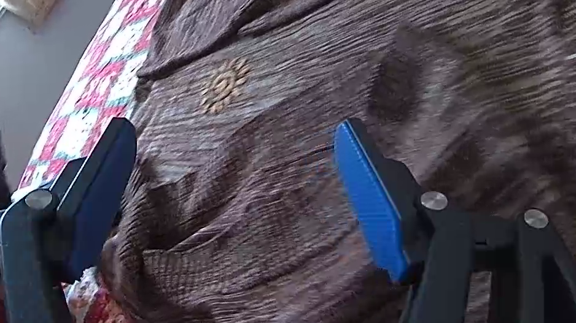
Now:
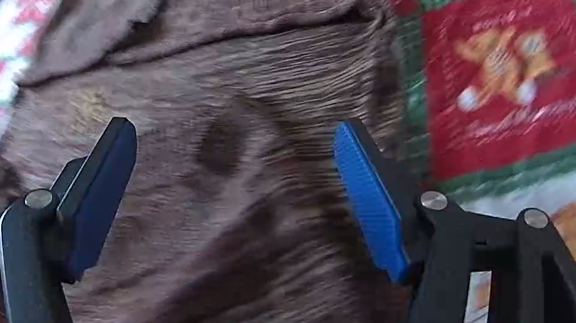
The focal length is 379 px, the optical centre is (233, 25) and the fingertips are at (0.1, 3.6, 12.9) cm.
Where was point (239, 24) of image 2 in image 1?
out of view
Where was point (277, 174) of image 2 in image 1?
[473, 102]
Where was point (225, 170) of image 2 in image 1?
[403, 114]
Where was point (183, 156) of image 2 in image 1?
[348, 109]
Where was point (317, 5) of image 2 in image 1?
out of view
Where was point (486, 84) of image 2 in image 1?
out of view
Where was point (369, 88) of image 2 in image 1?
out of view
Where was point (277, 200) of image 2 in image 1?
[480, 131]
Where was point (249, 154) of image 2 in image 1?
[430, 89]
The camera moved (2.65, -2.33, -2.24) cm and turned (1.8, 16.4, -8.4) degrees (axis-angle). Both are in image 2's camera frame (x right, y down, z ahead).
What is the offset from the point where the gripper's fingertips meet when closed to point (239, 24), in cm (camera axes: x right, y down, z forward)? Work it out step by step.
Same point in image 1: out of view, so can't triangulate
Depth ≈ 26.4 cm
Right of the camera = (x - centre x) · depth / focal length = (239 - 233) · 26.4 / 379 = 0.4 cm
Down from the camera = (y - centre y) · depth / focal length = (24 - 25) · 26.4 / 379 = -0.1 cm
Offset = (right, down, depth) - fingertips = (0.4, -0.1, 26.4) - (0.1, 3.6, 12.9) = (0.3, -3.7, 13.5) cm
Between the fingers? no
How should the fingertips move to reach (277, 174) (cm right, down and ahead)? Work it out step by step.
Same point in image 1: (473, 102)
Lens distortion: too large to triangulate
Depth ≈ 16.0 cm
Right of the camera ≈ 2.0 cm
Down from the camera ≈ 6.7 cm
Offset = (right, down, depth) - fingertips = (2.0, 6.7, 16.0) - (0.1, 3.6, 12.9) = (1.9, 3.1, 3.1) cm
Between the fingers? no
